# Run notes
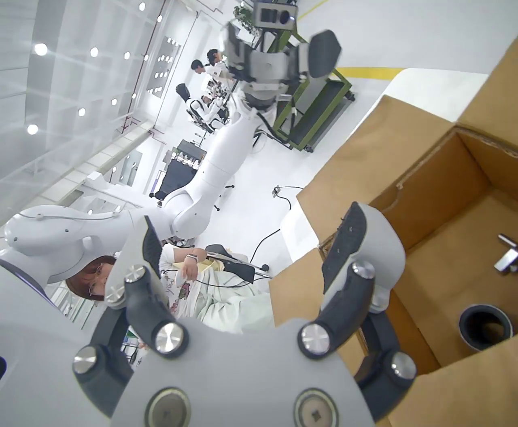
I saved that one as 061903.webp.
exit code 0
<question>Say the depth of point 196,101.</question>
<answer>Approximately 9.5 feet</answer>
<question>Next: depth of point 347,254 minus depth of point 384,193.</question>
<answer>Approximately -0.6 feet</answer>
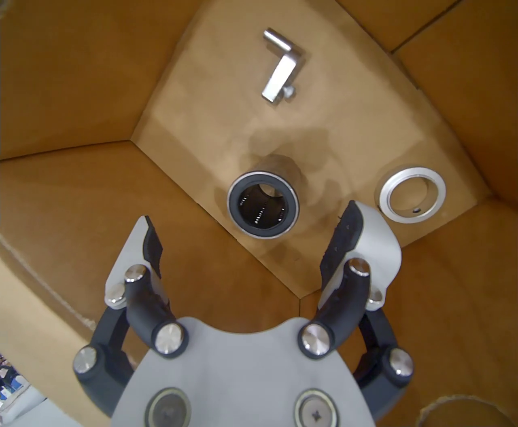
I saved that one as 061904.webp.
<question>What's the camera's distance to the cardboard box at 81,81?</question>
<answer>Approximately 0.4 feet</answer>
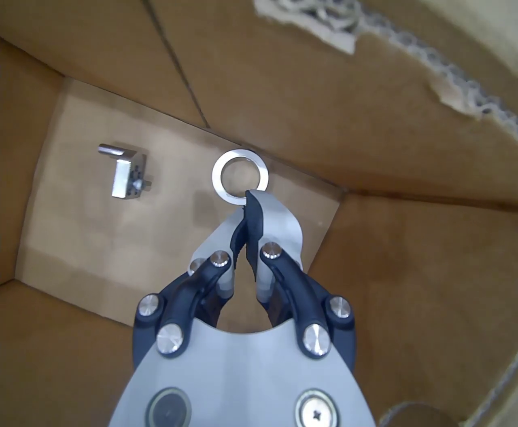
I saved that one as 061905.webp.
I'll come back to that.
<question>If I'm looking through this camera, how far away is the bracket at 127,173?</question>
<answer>Approximately 0.5 feet</answer>
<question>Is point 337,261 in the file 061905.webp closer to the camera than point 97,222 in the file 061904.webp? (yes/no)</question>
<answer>No</answer>
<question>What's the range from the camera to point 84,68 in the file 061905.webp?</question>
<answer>Approximately 0.4 feet</answer>
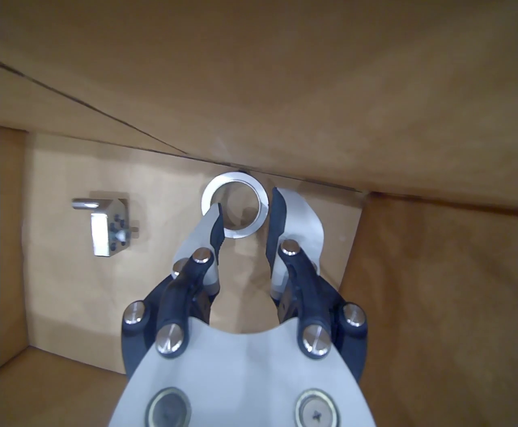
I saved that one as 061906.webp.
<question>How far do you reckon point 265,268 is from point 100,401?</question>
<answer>Approximately 0.6 feet</answer>
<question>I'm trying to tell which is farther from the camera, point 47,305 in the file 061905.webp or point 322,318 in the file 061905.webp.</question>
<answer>Point 47,305 in the file 061905.webp</answer>
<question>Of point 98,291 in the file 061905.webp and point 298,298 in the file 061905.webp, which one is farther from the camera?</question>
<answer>Point 98,291 in the file 061905.webp</answer>
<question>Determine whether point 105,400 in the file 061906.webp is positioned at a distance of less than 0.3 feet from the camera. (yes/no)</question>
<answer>No</answer>
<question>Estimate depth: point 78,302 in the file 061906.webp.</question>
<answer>Approximately 0.6 feet</answer>
